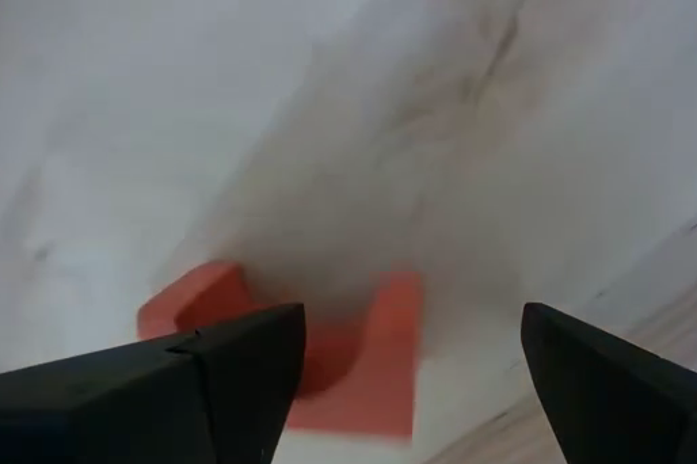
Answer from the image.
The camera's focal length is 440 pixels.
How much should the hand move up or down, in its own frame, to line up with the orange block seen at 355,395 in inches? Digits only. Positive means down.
0.5
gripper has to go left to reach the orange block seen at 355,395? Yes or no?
Yes
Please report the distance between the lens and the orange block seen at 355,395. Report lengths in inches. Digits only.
4.0
